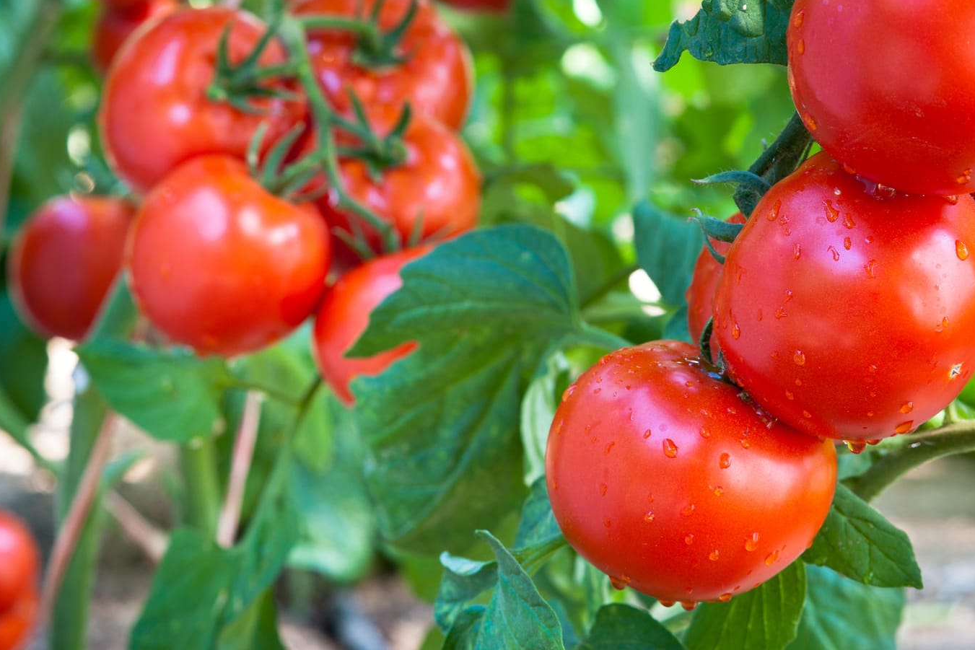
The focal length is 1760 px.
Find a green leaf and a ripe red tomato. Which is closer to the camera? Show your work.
Green leaf: pixel (460, 380), depth ≈ 55.5 cm
Ripe red tomato: pixel (680, 477), depth ≈ 41.1 cm
Compare the depths: 41.1 < 55.5
Closer to the camera: ripe red tomato
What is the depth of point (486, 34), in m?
0.896
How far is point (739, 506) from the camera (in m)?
0.410
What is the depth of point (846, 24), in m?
0.379
